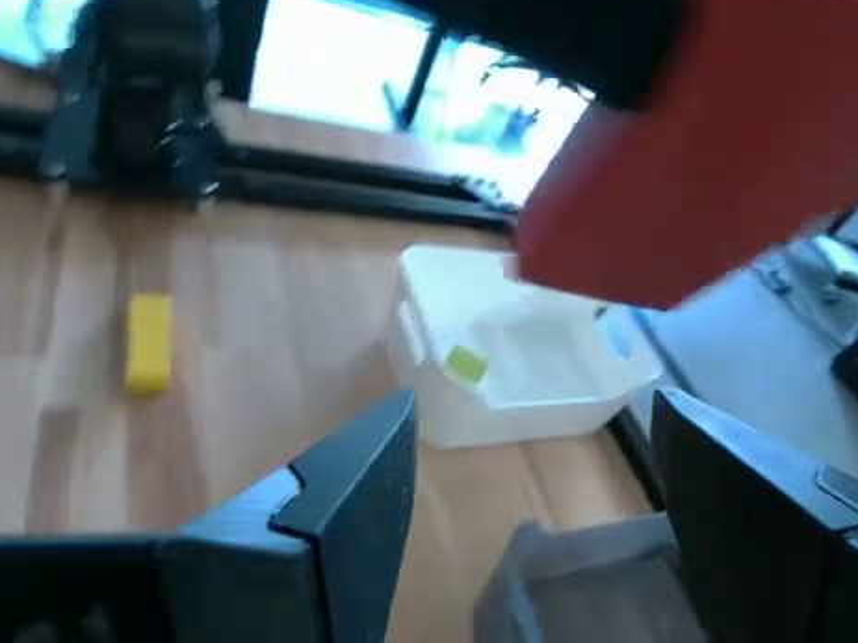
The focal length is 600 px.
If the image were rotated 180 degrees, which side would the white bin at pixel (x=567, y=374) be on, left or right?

left

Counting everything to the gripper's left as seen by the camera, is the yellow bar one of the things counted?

yes

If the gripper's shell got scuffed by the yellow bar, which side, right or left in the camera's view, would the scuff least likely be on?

right

